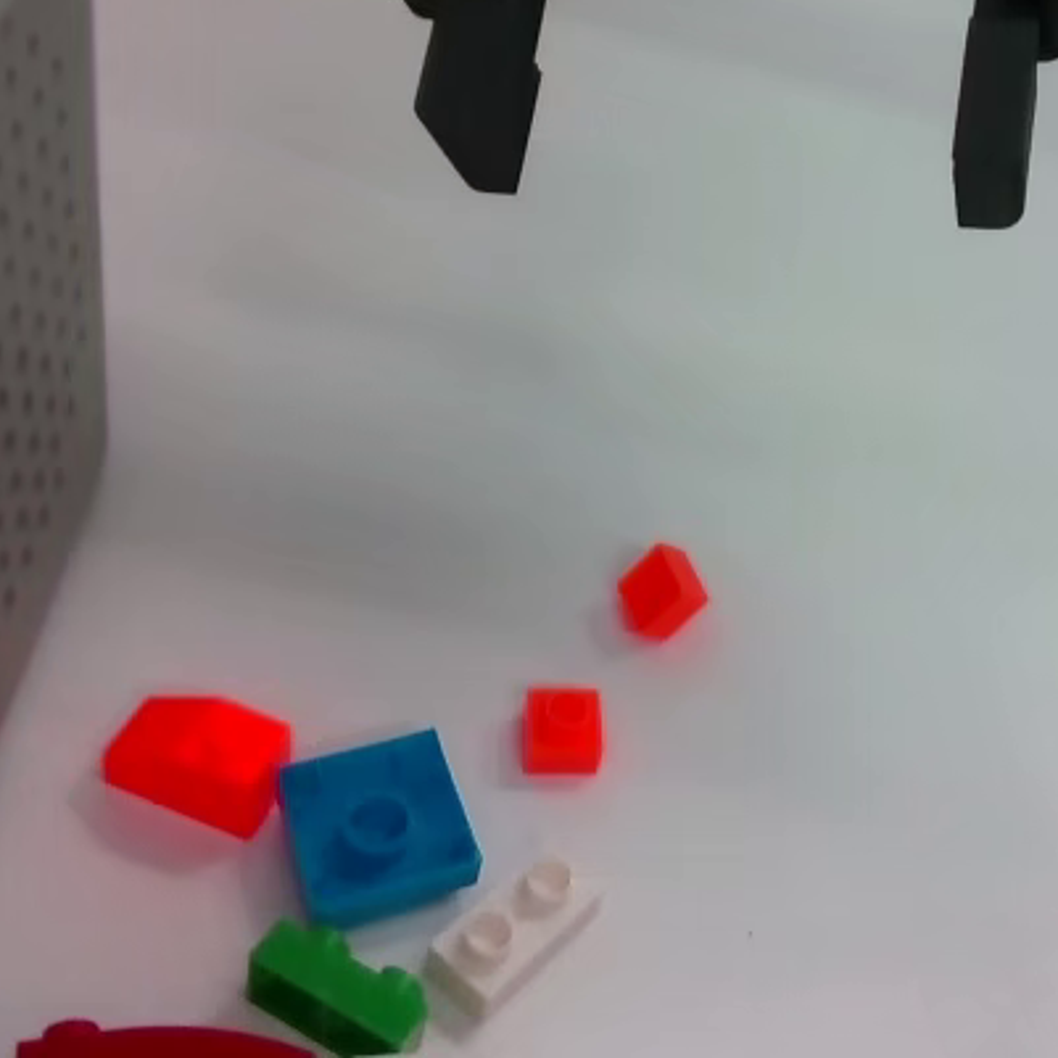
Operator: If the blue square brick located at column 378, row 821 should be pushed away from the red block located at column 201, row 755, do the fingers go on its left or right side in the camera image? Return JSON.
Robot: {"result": "left"}
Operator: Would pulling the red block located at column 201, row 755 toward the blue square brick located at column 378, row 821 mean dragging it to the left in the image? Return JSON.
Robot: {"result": "no"}
